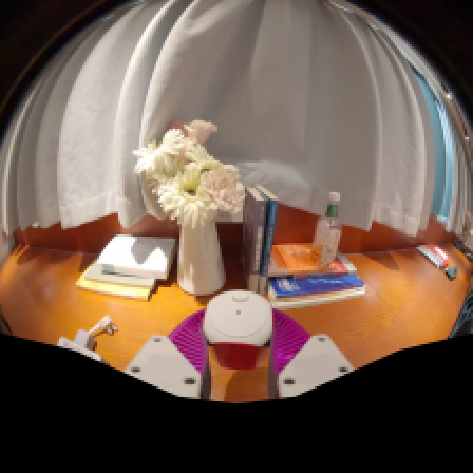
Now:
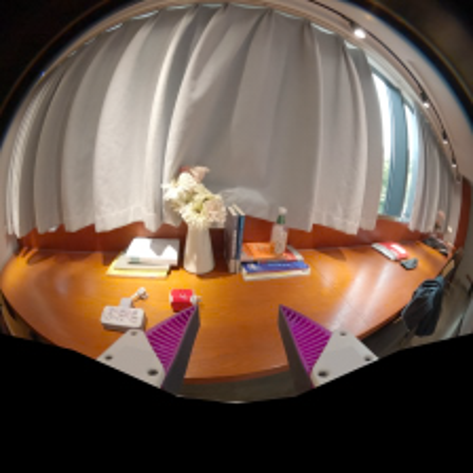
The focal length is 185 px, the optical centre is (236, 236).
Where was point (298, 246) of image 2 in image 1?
[345, 249]
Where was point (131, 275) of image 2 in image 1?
[103, 291]
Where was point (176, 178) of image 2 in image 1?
[159, 140]
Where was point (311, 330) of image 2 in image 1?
on the gripper
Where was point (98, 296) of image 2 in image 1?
[63, 317]
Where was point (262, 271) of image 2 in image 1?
[301, 293]
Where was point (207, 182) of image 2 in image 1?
[214, 150]
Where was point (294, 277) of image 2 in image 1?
[346, 301]
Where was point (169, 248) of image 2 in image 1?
[158, 252]
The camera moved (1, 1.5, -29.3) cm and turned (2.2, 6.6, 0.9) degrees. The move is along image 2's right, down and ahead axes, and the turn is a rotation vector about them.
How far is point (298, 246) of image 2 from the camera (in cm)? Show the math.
Match in image 1: (345, 249)
Lens distortion: too large to triangulate
Estimated depth ≈ 96.9 cm
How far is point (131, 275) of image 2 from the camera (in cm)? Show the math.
Match in image 1: (103, 291)
Lens distortion: too large to triangulate
Estimated depth ≈ 63.4 cm
